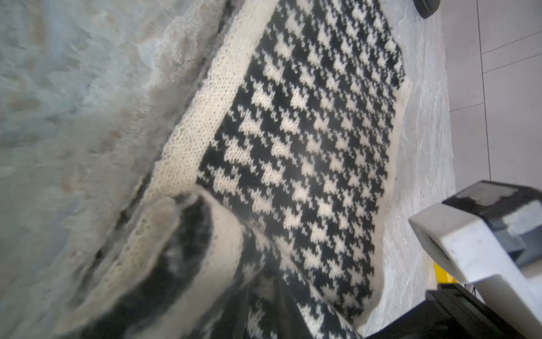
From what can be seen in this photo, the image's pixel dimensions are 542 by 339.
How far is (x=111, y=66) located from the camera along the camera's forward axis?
0.09 m

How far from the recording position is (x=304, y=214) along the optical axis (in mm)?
142

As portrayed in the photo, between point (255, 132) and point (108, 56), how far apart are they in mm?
79

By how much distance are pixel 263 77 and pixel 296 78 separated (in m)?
0.03

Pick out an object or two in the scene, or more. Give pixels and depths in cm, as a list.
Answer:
- black-and-white houndstooth scarf (308,132): 14.6 cm
- marbled table (59,117): 7.8 cm

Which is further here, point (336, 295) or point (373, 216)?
point (373, 216)

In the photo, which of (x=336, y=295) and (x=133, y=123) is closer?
(x=133, y=123)

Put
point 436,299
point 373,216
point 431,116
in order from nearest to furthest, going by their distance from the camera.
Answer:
point 436,299 < point 373,216 < point 431,116

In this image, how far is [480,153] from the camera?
46.0 centimetres

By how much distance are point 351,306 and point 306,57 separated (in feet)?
0.64

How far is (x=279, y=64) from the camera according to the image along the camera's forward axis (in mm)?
133

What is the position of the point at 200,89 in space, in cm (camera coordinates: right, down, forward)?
(-3.5, -4.4, 10.4)

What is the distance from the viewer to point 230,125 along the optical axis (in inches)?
4.39

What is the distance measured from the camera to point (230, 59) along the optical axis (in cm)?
11.3

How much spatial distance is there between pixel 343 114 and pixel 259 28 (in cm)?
9.5

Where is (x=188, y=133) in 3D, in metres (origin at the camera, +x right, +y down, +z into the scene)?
(-0.040, -0.021, 0.099)

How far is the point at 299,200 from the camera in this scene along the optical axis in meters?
0.14

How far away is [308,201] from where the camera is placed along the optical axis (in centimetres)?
14.5
